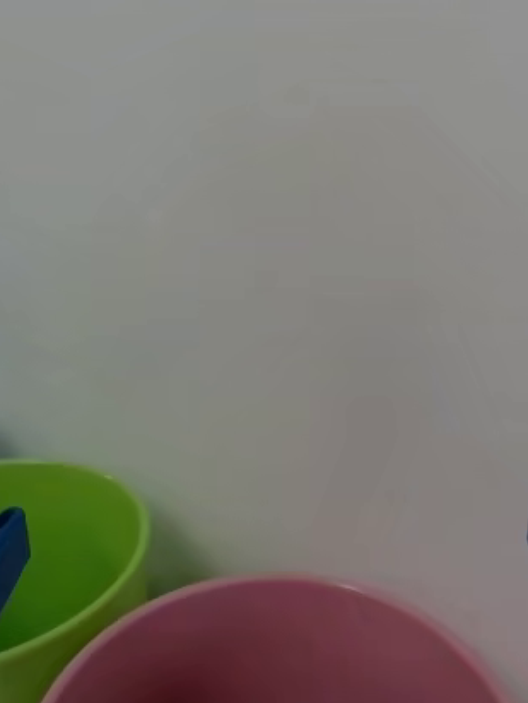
<question>Please report the distance between the lens and point (91, 327).</question>
<answer>Around 39.8 centimetres</answer>
<question>Point (424, 413) to point (29, 399), how far?</question>
<answer>Around 28.7 centimetres</answer>
<question>distance from camera to point (209, 467)?</question>
<answer>Around 37.1 centimetres</answer>
